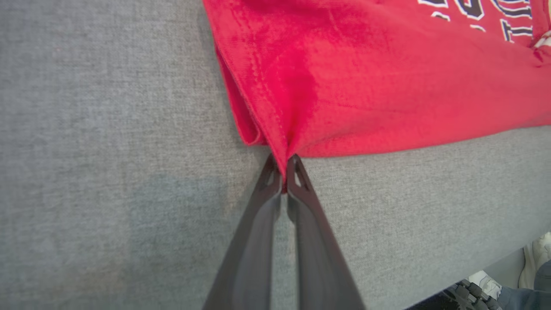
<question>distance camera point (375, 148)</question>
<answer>12 cm</answer>
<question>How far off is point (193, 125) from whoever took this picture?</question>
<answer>9 cm</answer>
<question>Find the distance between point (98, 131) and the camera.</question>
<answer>8 cm</answer>
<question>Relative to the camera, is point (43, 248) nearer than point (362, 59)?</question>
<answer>yes</answer>
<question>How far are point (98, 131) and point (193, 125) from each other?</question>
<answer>4 cm</answer>
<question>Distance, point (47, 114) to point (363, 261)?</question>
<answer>16 cm</answer>
